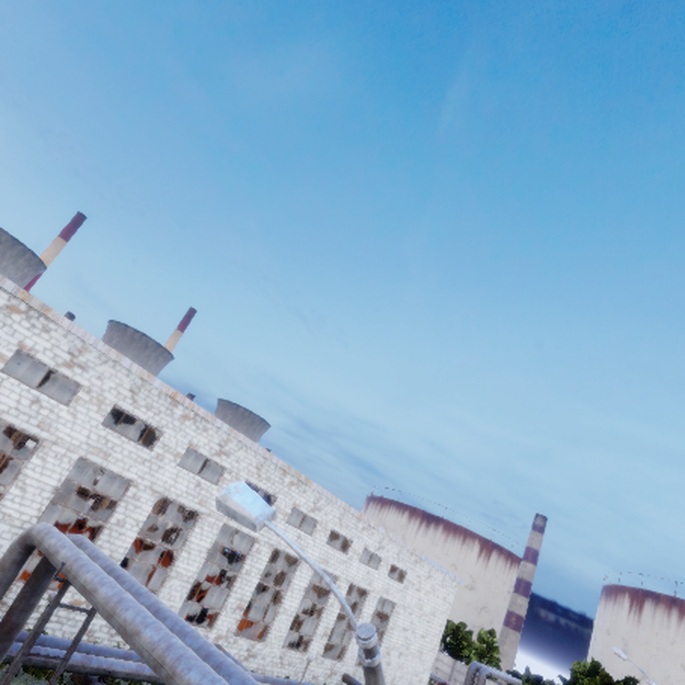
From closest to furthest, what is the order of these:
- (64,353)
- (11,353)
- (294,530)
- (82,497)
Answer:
(11,353) < (64,353) < (294,530) < (82,497)

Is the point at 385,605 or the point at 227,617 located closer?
the point at 227,617

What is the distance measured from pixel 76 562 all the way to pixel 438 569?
40.2 meters

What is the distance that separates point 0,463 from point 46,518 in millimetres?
5120

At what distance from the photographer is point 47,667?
15646 millimetres

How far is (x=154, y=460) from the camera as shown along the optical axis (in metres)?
22.8

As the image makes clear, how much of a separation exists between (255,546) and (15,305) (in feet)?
59.2

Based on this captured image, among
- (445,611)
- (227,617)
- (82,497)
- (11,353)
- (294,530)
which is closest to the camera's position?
(11,353)

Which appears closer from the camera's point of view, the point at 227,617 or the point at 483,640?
the point at 227,617

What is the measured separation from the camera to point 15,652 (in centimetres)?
1491

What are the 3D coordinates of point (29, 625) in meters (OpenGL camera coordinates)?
(-12.66, -11.47, -19.13)

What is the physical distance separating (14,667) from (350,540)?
1057 inches

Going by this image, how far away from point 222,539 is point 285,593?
20457 mm

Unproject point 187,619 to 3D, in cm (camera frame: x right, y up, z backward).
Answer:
(-967, -1733, -2972)

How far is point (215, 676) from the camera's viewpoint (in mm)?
7491

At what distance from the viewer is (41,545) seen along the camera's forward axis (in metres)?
11.7

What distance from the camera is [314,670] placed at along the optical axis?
32421 mm

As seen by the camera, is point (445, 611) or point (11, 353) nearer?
point (11, 353)

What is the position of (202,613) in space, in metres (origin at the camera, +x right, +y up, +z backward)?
(-8.67, -16.84, -29.55)

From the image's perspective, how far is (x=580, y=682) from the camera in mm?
52785

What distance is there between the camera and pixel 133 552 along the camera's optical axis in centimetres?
3725

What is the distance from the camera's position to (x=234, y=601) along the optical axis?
26921 mm

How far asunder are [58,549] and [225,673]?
5617 mm
